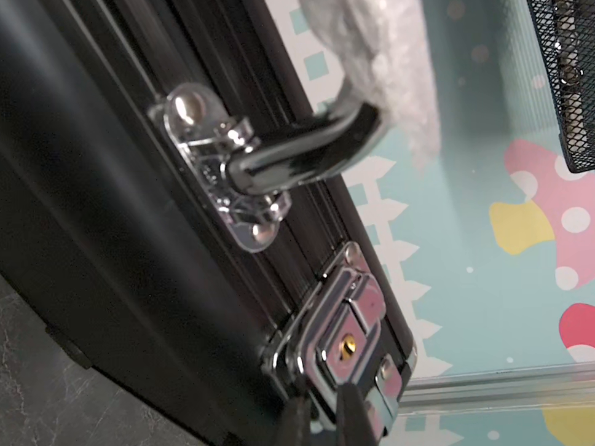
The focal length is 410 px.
Estimate the camera's range to the point at column 69, row 199. A rough figure will do. It's about 8 cm away.
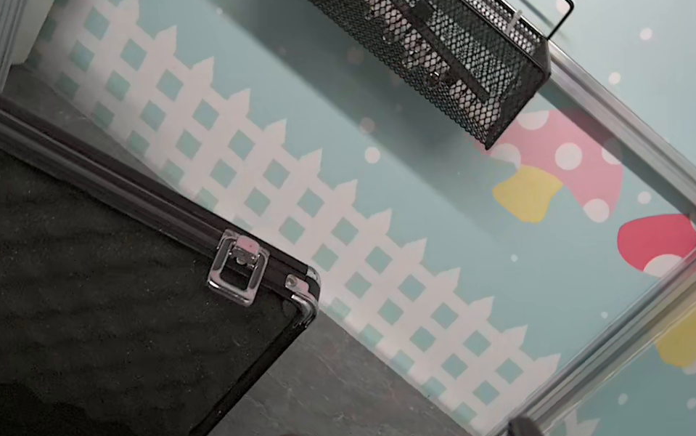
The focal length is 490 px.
Estimate the camera's range to the point at column 350, row 158. A rough figure will do. It's about 66 cm away.
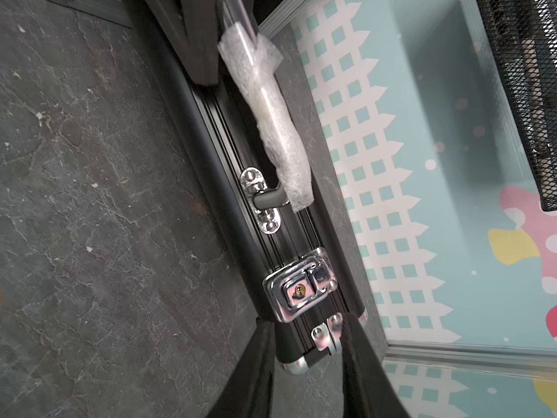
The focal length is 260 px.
Estimate the camera's range to the point at column 501, row 11. A rough figure will do. It's about 28 cm away.
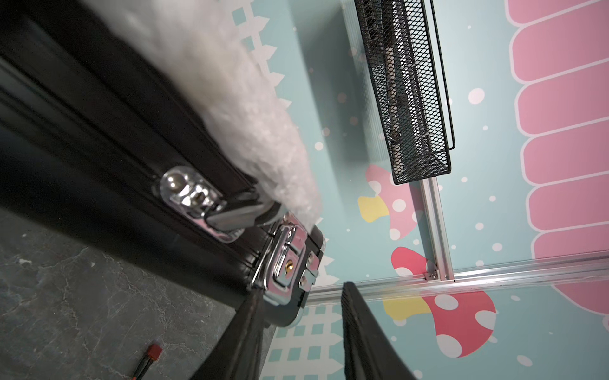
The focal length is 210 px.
Estimate the camera's range to the point at column 238, row 312. A rough figure will do. It's about 8 cm away.
